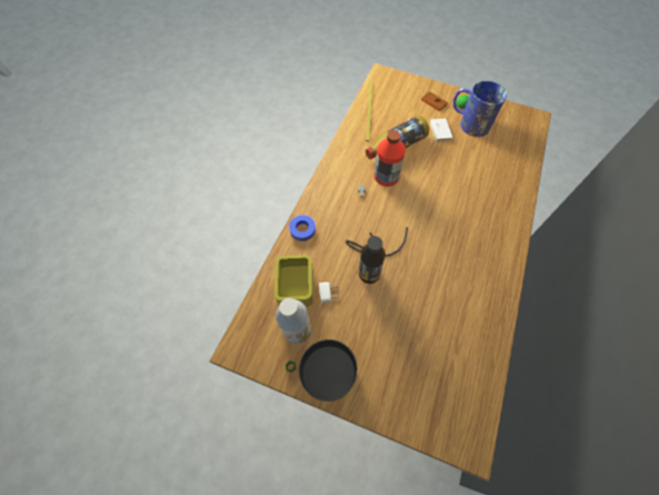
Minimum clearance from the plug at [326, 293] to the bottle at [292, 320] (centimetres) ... 4.6 cm
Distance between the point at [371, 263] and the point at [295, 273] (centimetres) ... 19.0 cm
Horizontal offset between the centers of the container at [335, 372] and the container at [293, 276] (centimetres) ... 19.8 cm
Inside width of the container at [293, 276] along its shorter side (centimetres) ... 6.3 cm
